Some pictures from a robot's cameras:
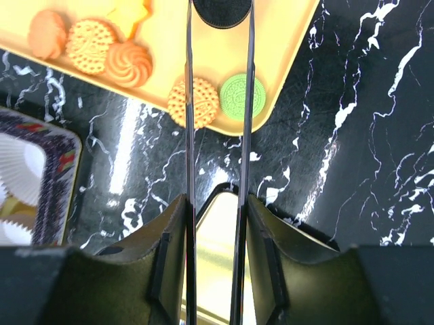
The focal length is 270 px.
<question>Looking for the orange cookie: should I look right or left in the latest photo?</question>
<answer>Left.</answer>
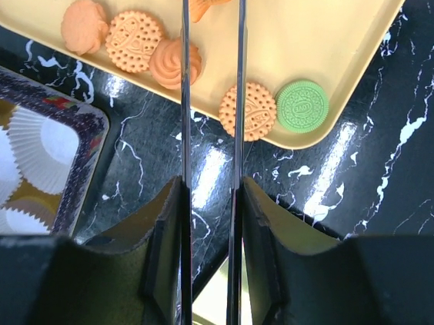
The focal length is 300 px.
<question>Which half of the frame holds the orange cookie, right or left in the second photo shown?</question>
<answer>Left.</answer>
